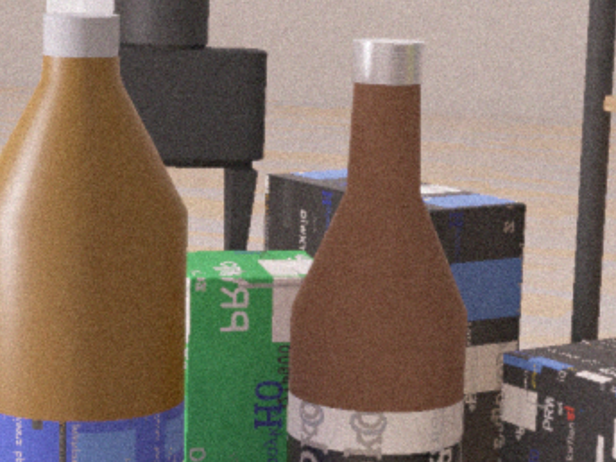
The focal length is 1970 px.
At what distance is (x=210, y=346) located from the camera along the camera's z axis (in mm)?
882

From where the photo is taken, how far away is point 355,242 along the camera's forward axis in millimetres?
822

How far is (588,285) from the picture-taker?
100.4 centimetres

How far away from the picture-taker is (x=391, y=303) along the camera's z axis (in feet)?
2.666

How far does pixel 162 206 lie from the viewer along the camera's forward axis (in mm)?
775
